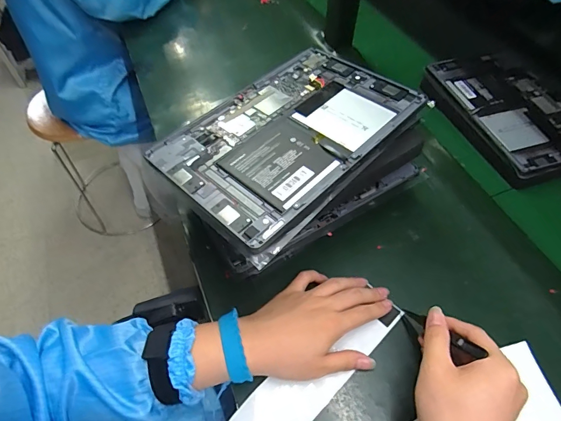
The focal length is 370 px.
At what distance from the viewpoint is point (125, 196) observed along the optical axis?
1.431m

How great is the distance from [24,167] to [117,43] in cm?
102.1

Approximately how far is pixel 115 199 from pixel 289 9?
990mm

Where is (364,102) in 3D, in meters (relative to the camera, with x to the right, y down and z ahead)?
(0.091, -0.117, 0.399)

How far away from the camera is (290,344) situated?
0.348 metres

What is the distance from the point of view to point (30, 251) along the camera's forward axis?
1295 millimetres

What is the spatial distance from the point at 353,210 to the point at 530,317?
8.60 inches

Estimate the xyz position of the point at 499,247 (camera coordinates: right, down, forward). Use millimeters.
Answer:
(264, 44, 447)

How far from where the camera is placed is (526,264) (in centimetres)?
43.4

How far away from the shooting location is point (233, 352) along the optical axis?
0.334 m

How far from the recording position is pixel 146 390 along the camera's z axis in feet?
1.079

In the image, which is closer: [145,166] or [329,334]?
[329,334]

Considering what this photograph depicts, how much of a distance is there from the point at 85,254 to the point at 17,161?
62.1cm

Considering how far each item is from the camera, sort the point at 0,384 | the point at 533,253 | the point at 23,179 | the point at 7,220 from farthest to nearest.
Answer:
1. the point at 23,179
2. the point at 7,220
3. the point at 533,253
4. the point at 0,384

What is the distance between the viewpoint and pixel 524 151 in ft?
1.717

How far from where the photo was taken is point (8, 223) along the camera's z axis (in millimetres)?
1385

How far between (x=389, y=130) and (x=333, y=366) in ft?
0.776

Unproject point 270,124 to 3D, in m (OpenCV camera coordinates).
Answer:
(-0.011, -0.091, 0.392)

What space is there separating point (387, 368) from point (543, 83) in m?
0.538

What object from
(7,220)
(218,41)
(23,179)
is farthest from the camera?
(23,179)

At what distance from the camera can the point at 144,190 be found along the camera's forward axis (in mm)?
1352

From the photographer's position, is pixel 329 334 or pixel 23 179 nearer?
pixel 329 334

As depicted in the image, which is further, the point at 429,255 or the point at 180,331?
the point at 429,255
